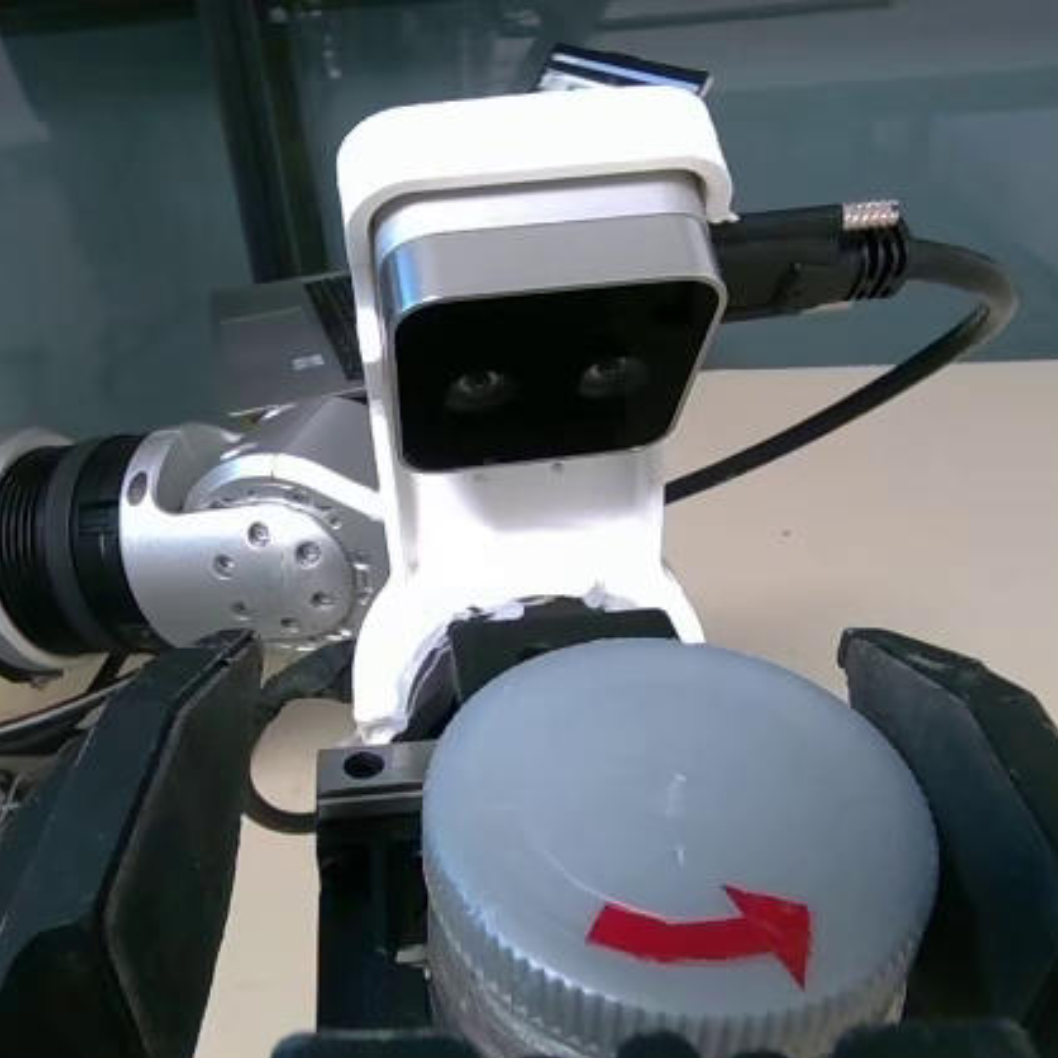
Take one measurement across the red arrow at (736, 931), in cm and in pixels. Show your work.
Actual span ≈ 1.9 cm
Opposite edges: (603, 908), (809, 945)
Span in pixels = √((809 − 603)² + (945 − 908)²) = 209 px
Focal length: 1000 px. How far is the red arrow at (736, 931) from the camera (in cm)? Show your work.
Depth = focal length × actual span ÷ span in pixels = 1000 × 1.9 ÷ 209 = 9.1 cm
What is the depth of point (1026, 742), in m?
0.092
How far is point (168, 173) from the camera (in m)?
1.102
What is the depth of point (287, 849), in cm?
35.2
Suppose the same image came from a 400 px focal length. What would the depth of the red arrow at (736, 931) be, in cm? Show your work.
Depth = focal length × actual span ÷ span in pixels = 400 × 1.9 ÷ 209 = 3.6 cm
